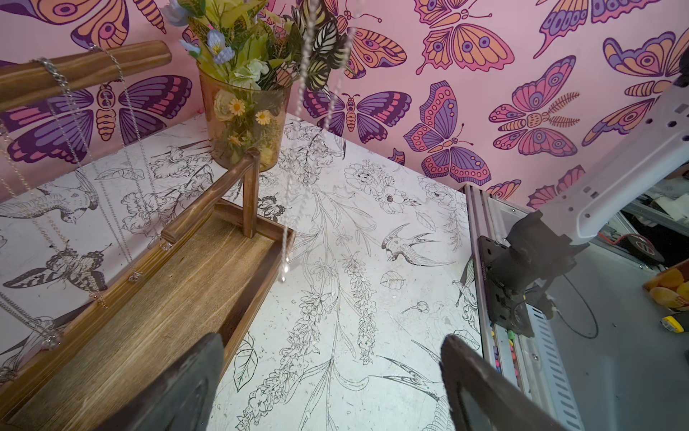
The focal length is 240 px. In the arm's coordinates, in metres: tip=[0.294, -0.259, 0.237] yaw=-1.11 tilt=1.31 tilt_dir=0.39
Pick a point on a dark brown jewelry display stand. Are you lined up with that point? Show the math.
Dark brown jewelry display stand: at (149, 317)
Going straight down, the gripper lands: below the image
Gap right in the image ≈ -0.170 m
Gap up in the image ≈ 0.097 m
Image right, in the arm's axes = (cos(yaw), sin(yaw)) = (cos(-1.11), sin(-1.11)) = (0.445, -0.896)
Image up, in the arm's axes = (-sin(yaw), cos(yaw)) = (0.896, 0.445)
Move = gap right × image right + gap up × image up = -0.170 × (0.445, -0.896) + 0.097 × (0.896, 0.445) = (0.011, 0.195) m
Target = tip + move = (0.294, -0.259) + (0.011, 0.195) = (0.305, -0.064) m
Length of the move = √(0.011² + 0.195²) = 0.195 m
Lined up (within 0.02 m)? 0.195 ≥ 0.02, so no
